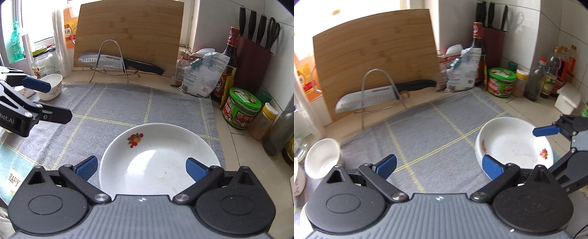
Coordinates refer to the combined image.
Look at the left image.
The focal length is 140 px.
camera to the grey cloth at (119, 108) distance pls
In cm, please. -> Maybe 34.2 cm.
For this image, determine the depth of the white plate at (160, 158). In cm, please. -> Roughly 22.9 cm from the viewpoint.
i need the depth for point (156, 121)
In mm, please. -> The depth is 312 mm.
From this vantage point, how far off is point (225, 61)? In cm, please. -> It's roughly 29.4 cm from the lens.
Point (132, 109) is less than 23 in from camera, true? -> Yes.
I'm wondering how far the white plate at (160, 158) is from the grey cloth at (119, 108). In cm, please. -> Looks like 17.4 cm.
